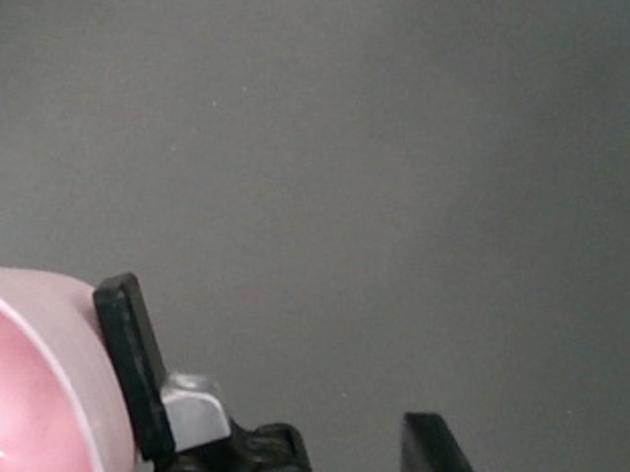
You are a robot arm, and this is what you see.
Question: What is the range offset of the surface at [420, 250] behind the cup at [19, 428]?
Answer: 0.382 meters

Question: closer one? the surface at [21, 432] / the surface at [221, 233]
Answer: the surface at [21, 432]

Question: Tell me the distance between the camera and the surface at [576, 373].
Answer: 0.612 meters

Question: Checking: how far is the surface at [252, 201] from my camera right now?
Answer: 0.553 meters

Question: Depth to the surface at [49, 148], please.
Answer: 0.529 meters

